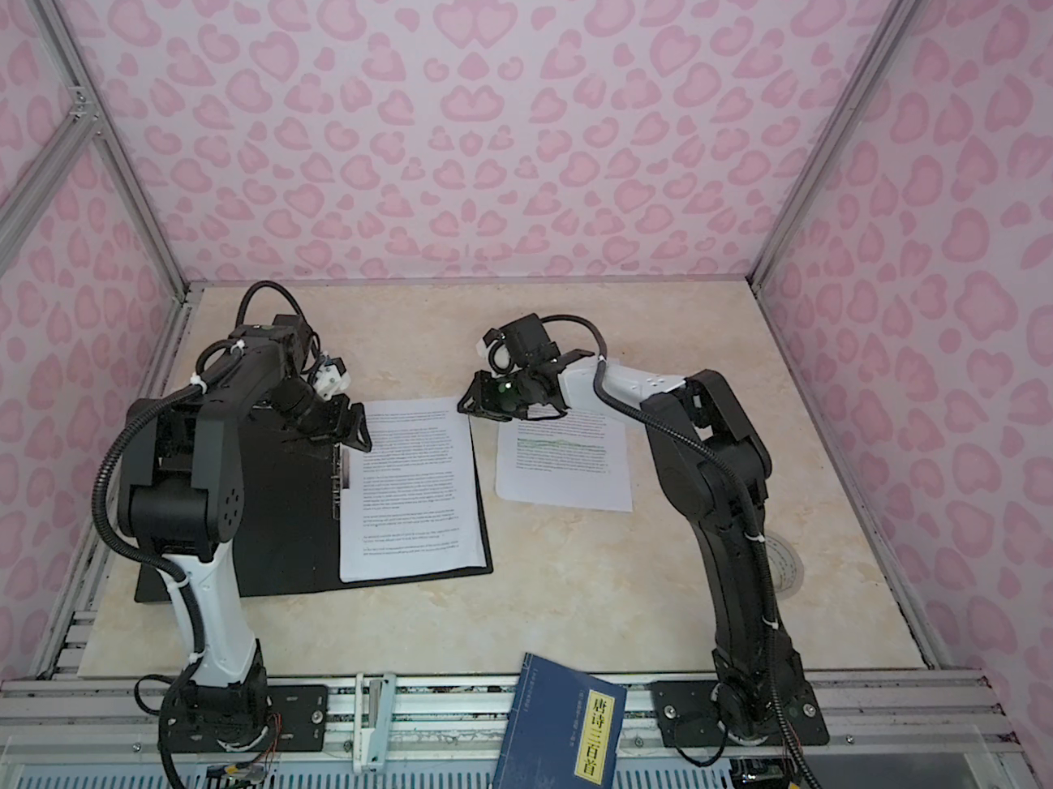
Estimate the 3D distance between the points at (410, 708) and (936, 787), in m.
0.632
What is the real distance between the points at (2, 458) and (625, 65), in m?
1.037
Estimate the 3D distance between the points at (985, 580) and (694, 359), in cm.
48.7
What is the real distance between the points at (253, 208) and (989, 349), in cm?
112.9
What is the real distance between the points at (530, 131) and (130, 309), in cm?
77.3
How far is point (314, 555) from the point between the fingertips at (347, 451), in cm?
15.5
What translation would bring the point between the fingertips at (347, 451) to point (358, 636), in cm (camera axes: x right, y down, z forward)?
3.2, 22.5, -12.2
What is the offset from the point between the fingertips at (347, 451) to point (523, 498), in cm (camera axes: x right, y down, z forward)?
27.1, 7.3, 0.3
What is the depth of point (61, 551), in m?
0.899
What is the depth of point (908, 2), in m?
0.838
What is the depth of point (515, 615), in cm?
83.2
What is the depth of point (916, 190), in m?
0.882
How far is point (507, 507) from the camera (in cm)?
93.5
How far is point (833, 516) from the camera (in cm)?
93.7
